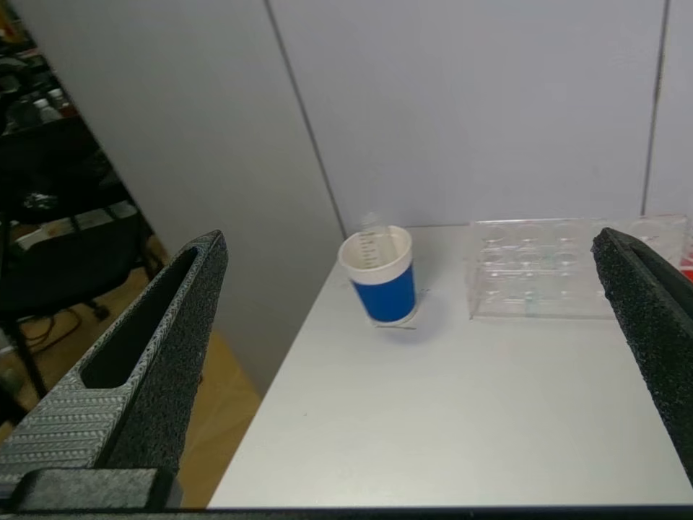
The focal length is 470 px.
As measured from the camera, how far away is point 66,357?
6.745 feet

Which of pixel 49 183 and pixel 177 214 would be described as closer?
pixel 177 214

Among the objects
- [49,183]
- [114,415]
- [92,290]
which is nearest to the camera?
[114,415]

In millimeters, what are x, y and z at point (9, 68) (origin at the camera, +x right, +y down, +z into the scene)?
(-1701, -967, 2447)

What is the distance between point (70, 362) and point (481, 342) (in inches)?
80.20

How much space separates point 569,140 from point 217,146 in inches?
19.17

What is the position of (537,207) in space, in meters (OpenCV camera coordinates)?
(0.247, -0.068, 0.584)

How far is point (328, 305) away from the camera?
2.016ft

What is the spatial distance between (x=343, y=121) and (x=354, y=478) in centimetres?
41.6

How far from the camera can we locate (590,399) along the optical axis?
399 mm

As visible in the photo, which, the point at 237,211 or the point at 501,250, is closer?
the point at 501,250

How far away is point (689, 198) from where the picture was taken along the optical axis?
51.0 cm

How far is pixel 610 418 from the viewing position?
38.0 cm

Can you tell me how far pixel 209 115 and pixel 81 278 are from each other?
3.561 ft

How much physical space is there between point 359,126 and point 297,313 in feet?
1.46

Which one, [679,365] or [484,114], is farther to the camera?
[484,114]

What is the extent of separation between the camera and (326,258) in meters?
0.79

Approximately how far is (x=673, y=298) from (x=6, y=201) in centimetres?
214.5

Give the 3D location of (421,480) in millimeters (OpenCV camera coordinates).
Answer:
(64, 186, 389)

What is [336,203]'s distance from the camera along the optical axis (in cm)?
70.0

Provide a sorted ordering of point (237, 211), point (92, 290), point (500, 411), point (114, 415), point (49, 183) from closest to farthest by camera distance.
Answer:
point (114, 415) < point (500, 411) < point (237, 211) < point (92, 290) < point (49, 183)

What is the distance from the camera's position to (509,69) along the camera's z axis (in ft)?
1.61

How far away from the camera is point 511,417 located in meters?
0.41
